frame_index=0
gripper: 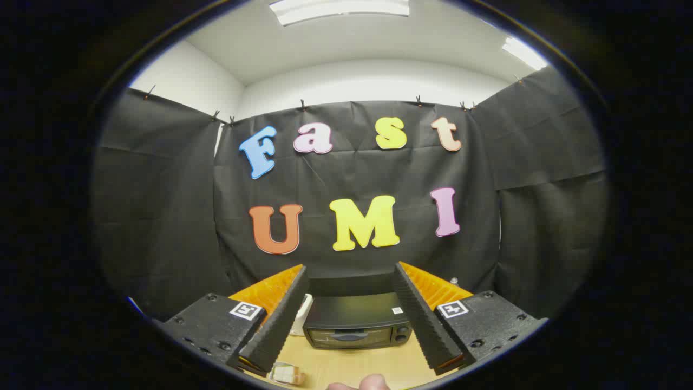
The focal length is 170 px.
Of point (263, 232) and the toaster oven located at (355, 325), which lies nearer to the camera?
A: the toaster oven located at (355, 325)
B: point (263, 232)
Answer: A
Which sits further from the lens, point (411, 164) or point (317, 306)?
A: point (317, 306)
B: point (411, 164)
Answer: B
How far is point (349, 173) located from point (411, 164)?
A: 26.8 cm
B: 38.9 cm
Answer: B
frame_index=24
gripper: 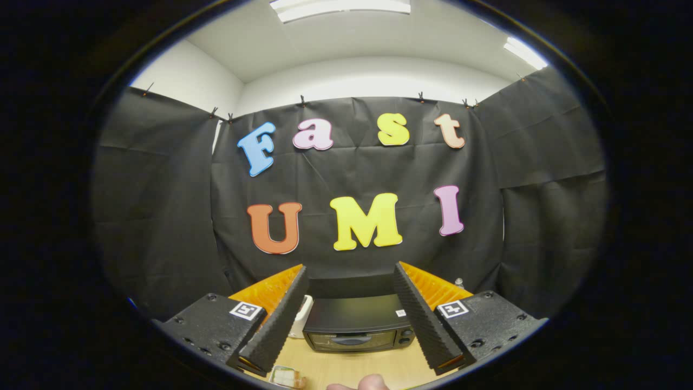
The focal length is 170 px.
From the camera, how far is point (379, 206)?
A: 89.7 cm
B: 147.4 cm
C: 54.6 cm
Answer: A
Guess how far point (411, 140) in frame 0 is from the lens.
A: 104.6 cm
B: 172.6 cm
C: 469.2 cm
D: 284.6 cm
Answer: A
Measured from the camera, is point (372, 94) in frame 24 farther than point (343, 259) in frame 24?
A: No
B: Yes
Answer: B
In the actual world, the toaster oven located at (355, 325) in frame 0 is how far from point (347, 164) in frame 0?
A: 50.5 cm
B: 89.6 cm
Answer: B
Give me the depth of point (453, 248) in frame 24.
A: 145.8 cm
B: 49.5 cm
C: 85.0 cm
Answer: C
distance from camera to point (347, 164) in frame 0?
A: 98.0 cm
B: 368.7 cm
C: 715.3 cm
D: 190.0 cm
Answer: A
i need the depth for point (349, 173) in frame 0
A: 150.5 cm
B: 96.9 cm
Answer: B
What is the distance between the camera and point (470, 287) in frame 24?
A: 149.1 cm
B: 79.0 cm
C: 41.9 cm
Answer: B
